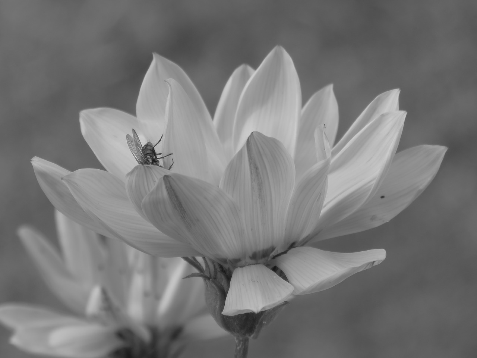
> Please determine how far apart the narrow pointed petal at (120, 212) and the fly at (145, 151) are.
0.7 inches
